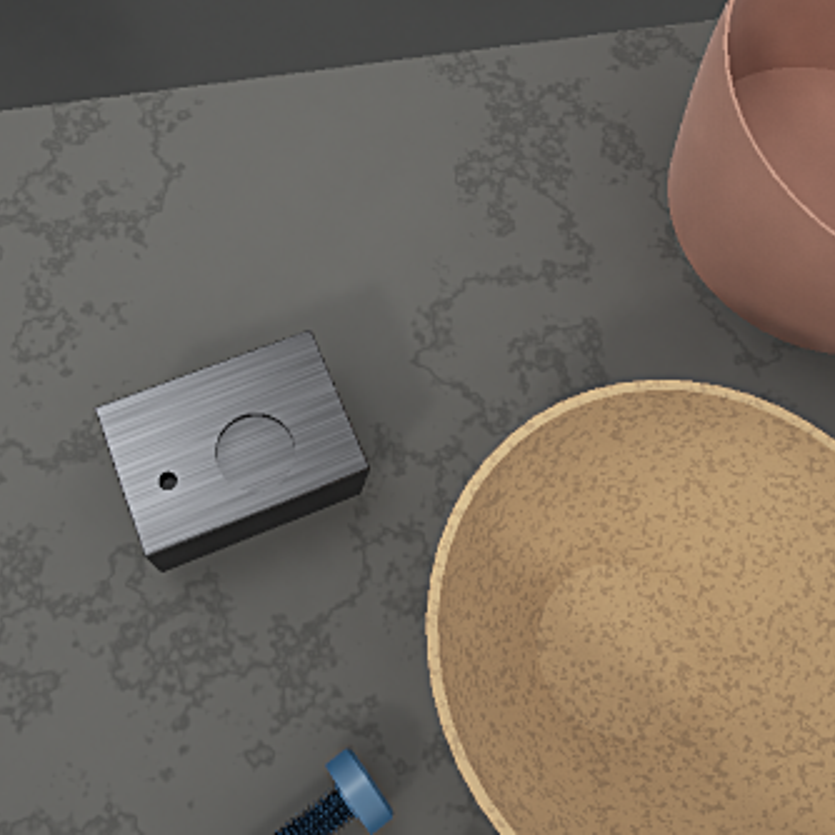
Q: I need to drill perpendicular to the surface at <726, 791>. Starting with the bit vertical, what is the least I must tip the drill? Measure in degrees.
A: 49
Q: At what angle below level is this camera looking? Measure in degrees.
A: 73
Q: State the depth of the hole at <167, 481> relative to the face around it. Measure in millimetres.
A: 9
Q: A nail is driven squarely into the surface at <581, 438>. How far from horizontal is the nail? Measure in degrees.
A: 27
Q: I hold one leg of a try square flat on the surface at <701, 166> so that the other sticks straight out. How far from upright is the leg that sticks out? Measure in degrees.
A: 80
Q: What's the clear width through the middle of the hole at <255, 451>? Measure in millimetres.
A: 24
